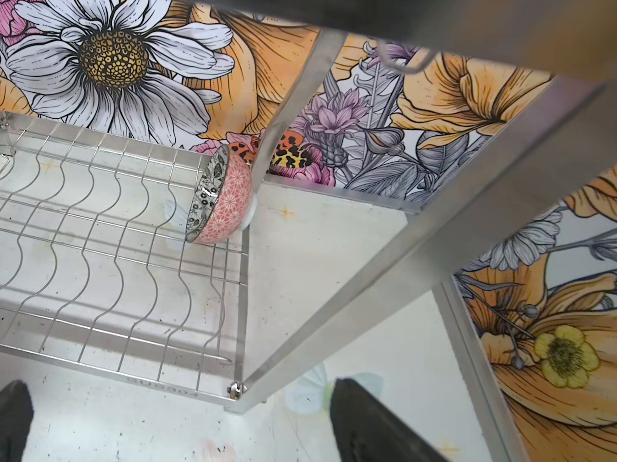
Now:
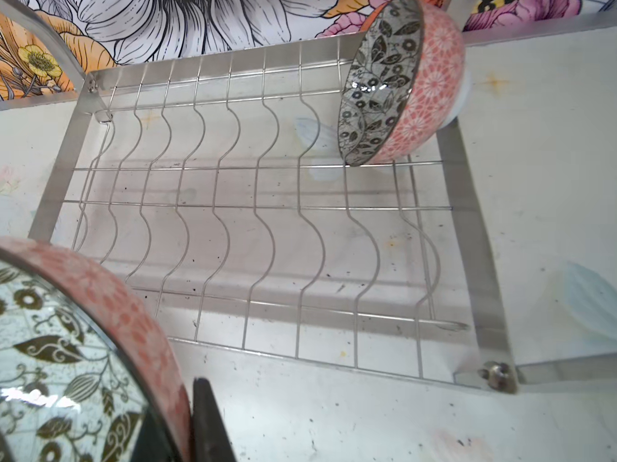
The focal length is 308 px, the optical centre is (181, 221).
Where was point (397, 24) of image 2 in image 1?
[225, 159]
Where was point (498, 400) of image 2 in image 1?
[245, 418]
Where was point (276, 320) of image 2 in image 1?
[108, 348]
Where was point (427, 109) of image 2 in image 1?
[226, 215]
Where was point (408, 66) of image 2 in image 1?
hidden
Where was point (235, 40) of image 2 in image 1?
[135, 129]
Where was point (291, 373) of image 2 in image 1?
[113, 395]
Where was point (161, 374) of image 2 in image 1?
moved
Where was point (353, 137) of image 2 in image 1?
[196, 223]
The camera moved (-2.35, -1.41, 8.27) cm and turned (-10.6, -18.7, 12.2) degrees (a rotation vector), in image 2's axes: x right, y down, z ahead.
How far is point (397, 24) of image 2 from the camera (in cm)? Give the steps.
Same point in image 1: (225, 159)
Lens distortion: small, but non-square pixels can throw off triangulation
Depth by eye ≈ 24.5 cm
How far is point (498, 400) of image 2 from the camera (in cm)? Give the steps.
Same point in image 1: (245, 418)
Lens distortion: small, but non-square pixels can throw off triangulation
Depth by eye ≈ 21.4 cm
